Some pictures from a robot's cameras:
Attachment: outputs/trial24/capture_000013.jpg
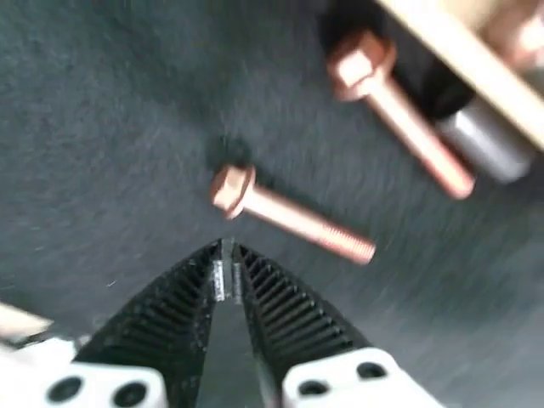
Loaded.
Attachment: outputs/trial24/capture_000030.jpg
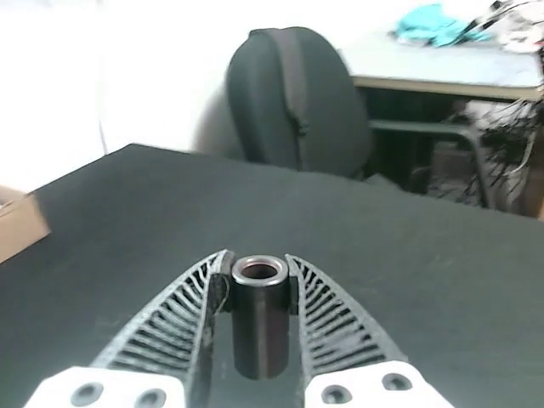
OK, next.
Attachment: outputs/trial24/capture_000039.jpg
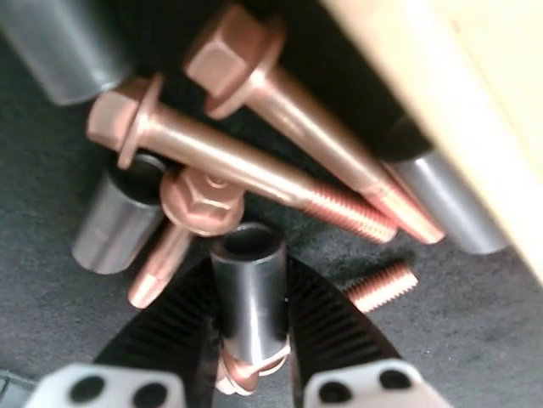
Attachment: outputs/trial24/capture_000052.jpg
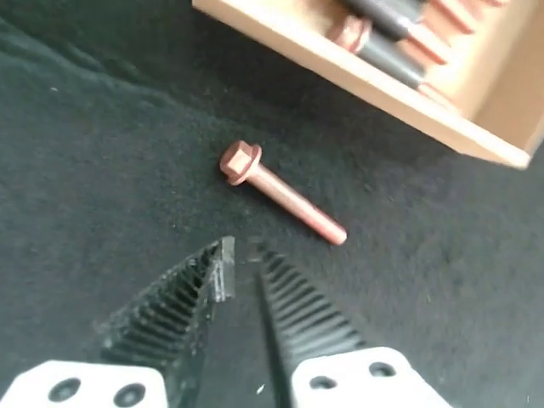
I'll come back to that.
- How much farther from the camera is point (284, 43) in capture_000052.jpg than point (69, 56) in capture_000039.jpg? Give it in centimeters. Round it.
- 8 centimetres
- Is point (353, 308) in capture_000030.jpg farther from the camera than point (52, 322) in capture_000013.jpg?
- no
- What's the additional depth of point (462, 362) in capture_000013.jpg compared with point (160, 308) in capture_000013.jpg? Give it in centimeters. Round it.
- 10 centimetres
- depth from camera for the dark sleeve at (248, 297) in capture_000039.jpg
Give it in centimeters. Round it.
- 10 centimetres
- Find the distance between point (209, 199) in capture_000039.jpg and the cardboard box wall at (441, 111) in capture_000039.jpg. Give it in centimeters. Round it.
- 5 centimetres
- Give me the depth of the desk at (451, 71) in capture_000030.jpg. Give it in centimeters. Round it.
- 101 centimetres
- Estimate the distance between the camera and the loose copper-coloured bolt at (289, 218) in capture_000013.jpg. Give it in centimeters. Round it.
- 16 centimetres
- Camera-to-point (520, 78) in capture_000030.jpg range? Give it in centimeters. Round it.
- 92 centimetres
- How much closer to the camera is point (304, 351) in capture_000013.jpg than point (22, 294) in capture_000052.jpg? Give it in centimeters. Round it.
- 9 centimetres
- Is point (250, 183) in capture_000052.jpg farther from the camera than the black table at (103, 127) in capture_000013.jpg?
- yes
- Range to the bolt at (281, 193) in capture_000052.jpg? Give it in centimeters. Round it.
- 17 centimetres
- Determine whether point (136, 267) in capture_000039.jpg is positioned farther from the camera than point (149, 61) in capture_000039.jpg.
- yes
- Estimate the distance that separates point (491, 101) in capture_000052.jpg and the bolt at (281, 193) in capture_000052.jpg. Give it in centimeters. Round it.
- 11 centimetres
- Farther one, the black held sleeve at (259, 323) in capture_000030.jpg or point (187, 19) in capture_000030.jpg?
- point (187, 19) in capture_000030.jpg
